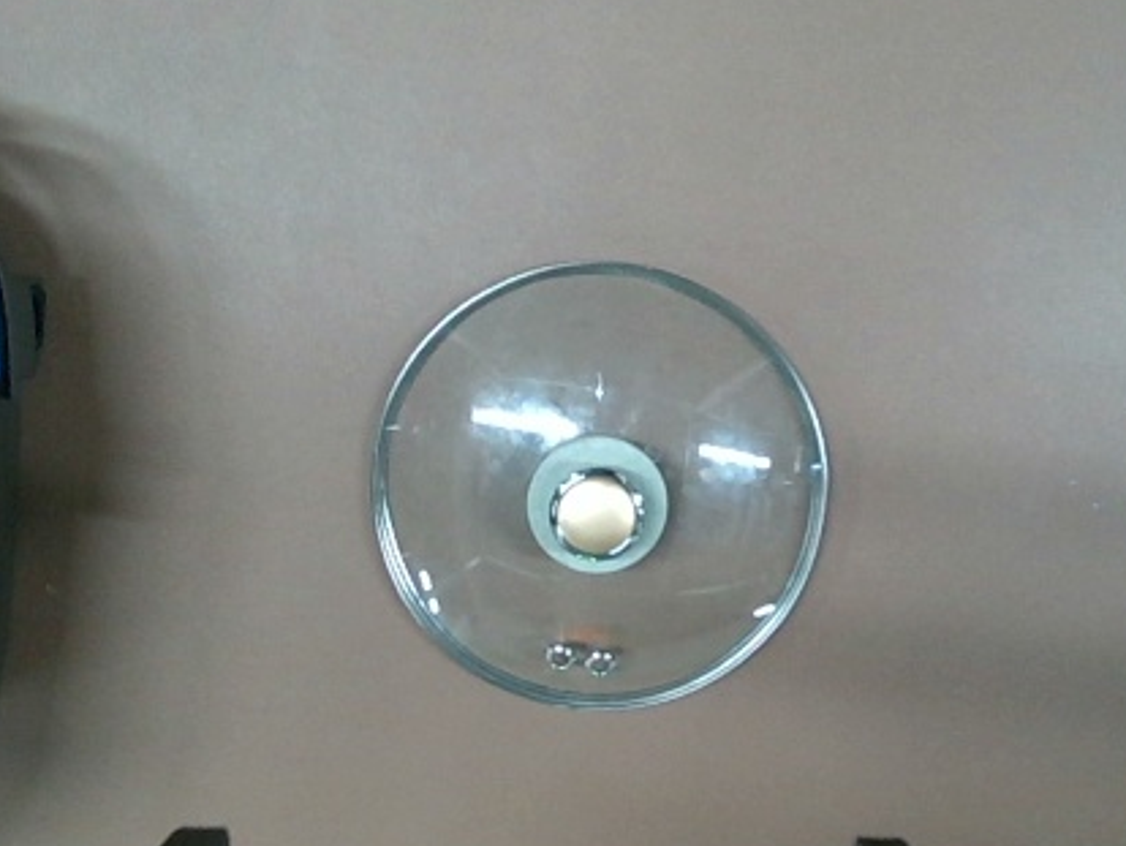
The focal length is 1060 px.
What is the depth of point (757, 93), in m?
0.53
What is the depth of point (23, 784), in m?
0.60
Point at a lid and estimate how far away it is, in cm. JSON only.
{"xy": [605, 471], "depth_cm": 51.2}
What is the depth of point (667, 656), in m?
0.57
